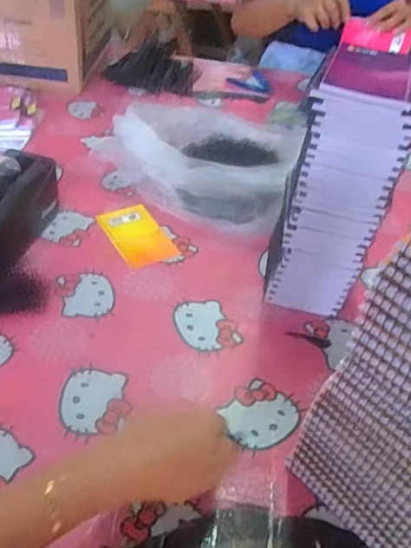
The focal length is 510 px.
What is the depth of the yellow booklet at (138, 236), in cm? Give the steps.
Edge pixels: (96, 218), (180, 255)
Real span ≈ 13.3 cm
Apparent span = sqrt((180 - 96)^2 + (255 - 218)^2) = 92 px
Distance from the camera = focal length * real span / apparent span = 510 * 13.3 / 92 = 73.7 cm
